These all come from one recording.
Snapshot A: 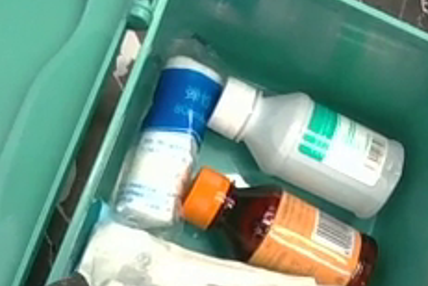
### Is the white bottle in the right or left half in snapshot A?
right

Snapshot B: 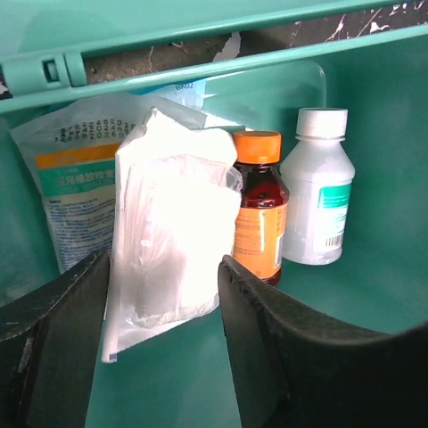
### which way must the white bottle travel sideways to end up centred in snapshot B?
left

